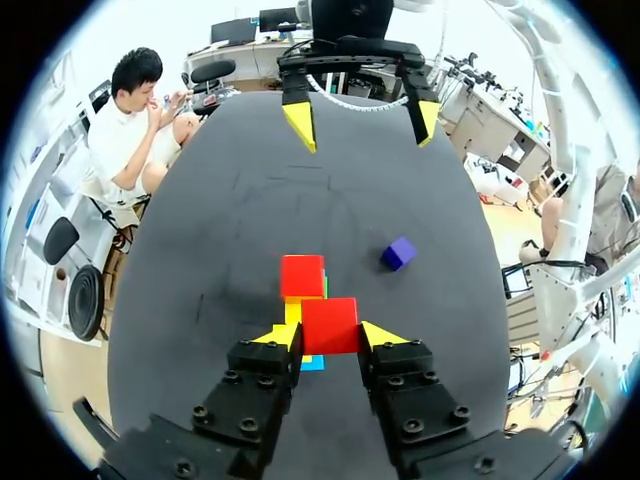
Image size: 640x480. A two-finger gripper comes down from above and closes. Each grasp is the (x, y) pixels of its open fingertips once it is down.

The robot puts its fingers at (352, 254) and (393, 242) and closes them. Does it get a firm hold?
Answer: No

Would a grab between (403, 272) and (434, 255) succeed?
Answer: No

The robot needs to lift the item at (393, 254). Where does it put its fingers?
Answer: [[376, 268], [415, 246]]

